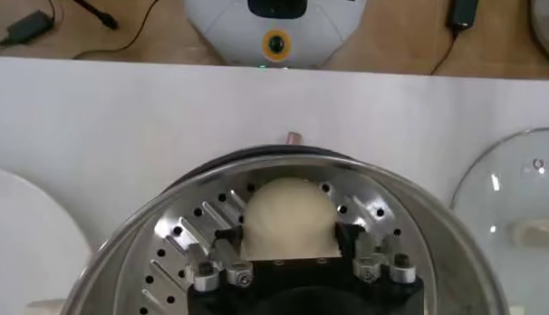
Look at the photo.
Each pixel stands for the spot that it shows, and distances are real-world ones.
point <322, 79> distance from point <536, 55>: 139.6 centimetres
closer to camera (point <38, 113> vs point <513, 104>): point <38, 113>
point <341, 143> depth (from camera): 39.8 centimetres
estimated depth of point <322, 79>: 38.9 centimetres
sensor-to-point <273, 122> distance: 39.0 centimetres
